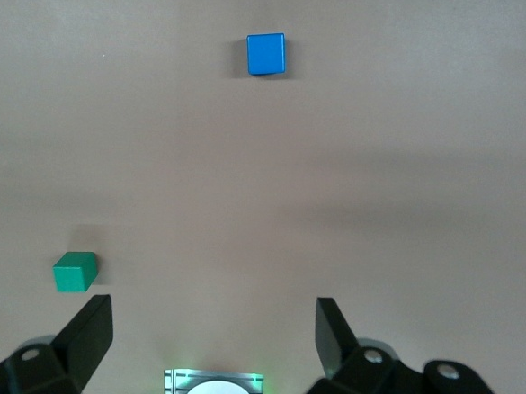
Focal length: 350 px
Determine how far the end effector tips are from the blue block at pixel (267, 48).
14.8 in
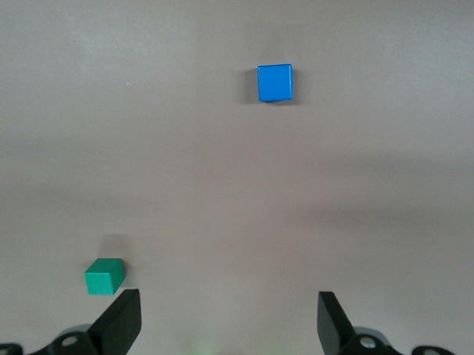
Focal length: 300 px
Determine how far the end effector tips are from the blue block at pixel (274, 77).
13.9 in
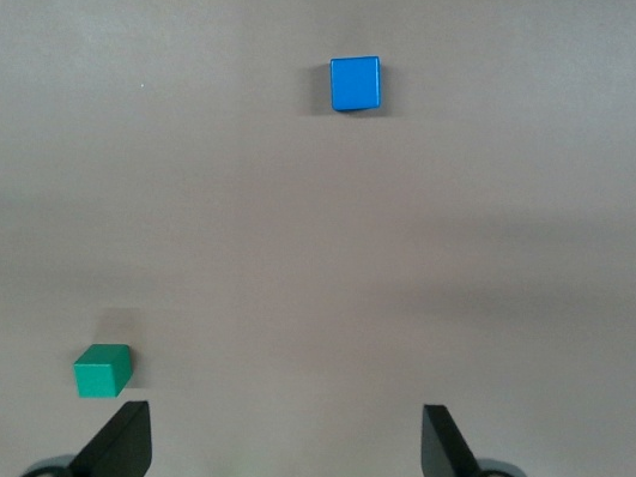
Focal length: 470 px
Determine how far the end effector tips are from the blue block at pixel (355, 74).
15.1 in
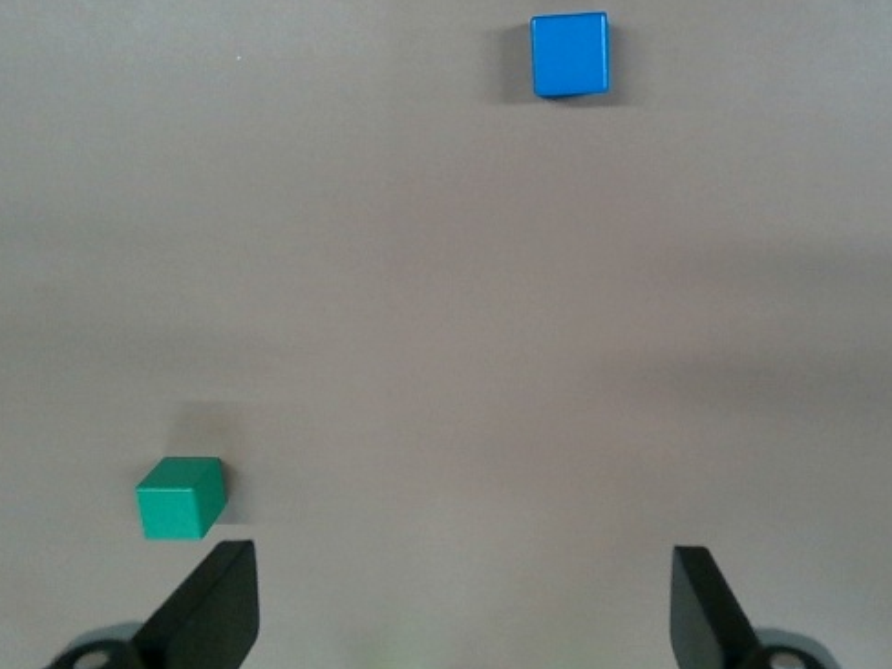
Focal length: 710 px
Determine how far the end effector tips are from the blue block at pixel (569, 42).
14.7 in
